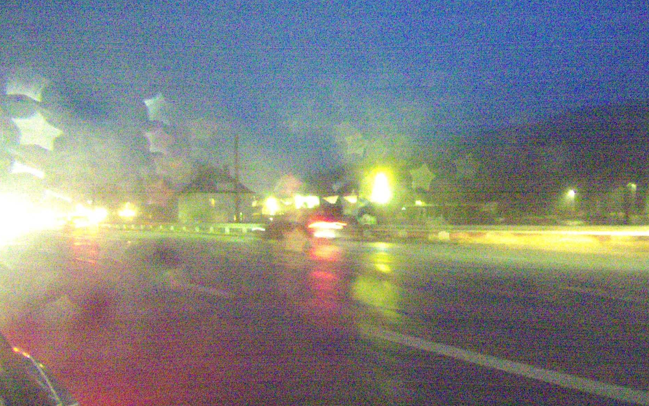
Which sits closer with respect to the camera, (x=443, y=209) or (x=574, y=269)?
(x=574, y=269)

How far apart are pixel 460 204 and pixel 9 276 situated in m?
53.5

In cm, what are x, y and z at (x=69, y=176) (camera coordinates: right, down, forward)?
(-3326, -330, 4449)

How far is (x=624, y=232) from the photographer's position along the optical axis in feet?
38.7

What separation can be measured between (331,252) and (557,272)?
672cm

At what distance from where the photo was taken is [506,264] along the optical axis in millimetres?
9015

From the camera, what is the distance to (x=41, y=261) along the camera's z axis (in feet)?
35.8

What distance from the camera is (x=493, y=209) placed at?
6126 cm

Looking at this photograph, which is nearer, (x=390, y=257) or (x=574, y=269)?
(x=574, y=269)

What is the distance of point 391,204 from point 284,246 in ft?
137

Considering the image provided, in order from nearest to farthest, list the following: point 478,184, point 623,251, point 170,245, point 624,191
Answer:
point 623,251 → point 170,245 → point 624,191 → point 478,184

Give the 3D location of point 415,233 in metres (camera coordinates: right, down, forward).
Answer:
(4.33, 1.41, 16.46)

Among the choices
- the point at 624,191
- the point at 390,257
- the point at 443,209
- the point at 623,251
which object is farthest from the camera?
the point at 443,209

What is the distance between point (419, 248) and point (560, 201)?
80299mm

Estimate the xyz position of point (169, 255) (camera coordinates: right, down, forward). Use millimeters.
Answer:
(-5700, 1848, 12570)

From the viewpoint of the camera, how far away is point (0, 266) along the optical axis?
10.1m

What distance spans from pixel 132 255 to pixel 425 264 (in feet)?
33.6

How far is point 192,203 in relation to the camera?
75.7m

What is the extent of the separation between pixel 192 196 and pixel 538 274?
76.0 metres

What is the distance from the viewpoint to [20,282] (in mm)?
7522

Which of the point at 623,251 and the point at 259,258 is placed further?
the point at 623,251

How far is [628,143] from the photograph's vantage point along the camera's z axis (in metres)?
30.7

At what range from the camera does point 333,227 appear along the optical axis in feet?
48.0
